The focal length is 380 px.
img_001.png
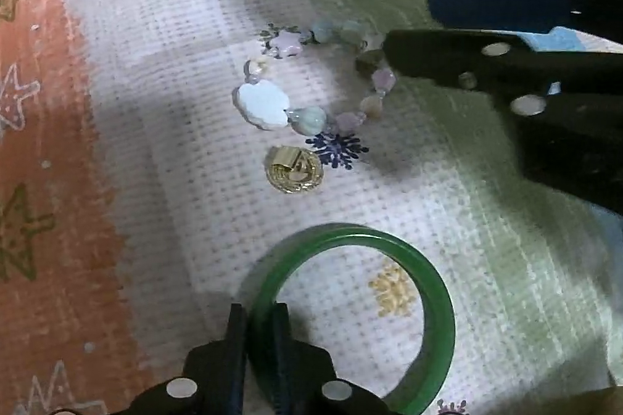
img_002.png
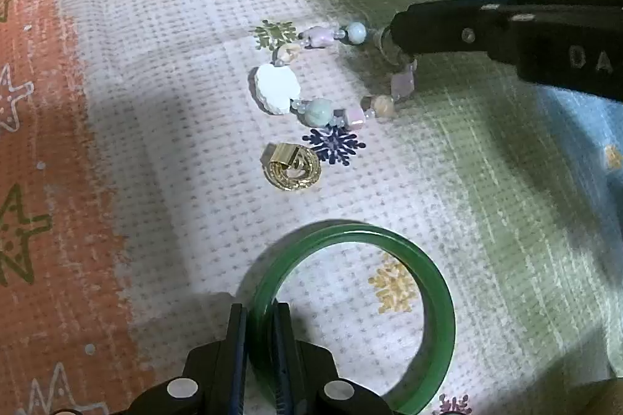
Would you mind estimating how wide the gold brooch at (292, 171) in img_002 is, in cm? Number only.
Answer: 2.2
